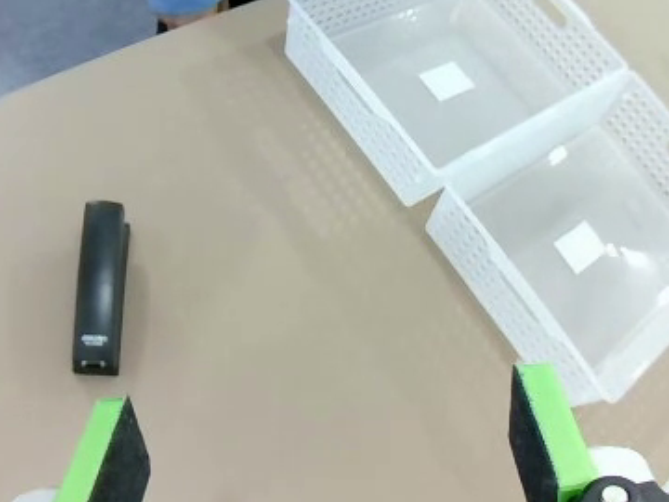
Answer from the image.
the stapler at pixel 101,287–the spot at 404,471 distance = 0.252 metres
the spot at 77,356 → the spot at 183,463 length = 0.103 metres
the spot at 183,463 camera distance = 0.440 metres
